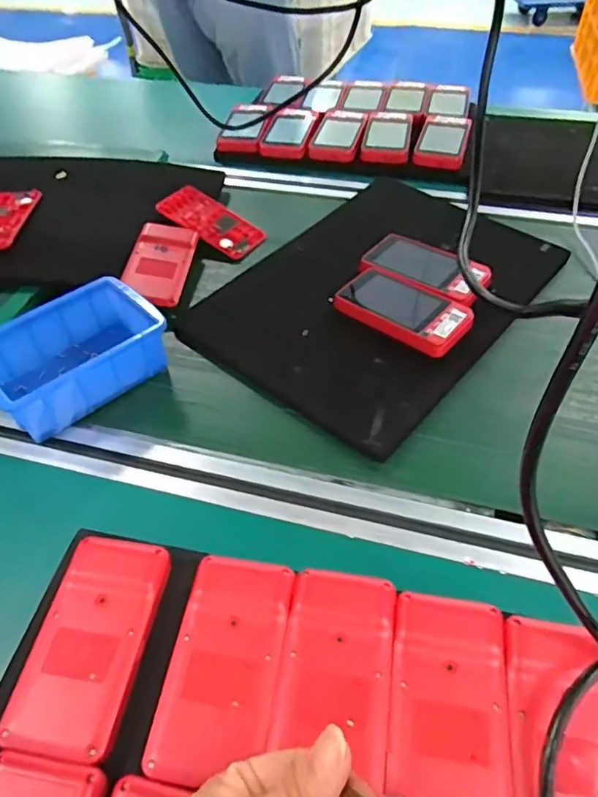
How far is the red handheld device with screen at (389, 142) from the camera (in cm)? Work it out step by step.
Endpoints: (362, 138), (411, 138)
True size ≈ 6.7 cm
Size in the image = 411 - 362 = 49 px
Focal length ≈ 550 px
Distance from the camera = focal length * true size / size in the image = 550 * 6.7 / 49 = 75.2 cm
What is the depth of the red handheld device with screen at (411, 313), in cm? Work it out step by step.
Endpoints: (342, 286), (463, 337)
True size ≈ 12.3 cm
Size in the image = sqrt((463 - 342)^2 + (337 - 286)^2) = 131 px
Distance from the camera = focal length * true size / size in the image = 550 * 12.3 / 131 = 51.6 cm
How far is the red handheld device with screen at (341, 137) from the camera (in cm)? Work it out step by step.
Endpoints: (309, 143), (360, 142)
True size ≈ 7.1 cm
Size in the image = sqrt((360 - 309)^2 + (143 - 142)^2) = 51 px
Distance from the camera = focal length * true size / size in the image = 550 * 7.1 / 51 = 76.6 cm
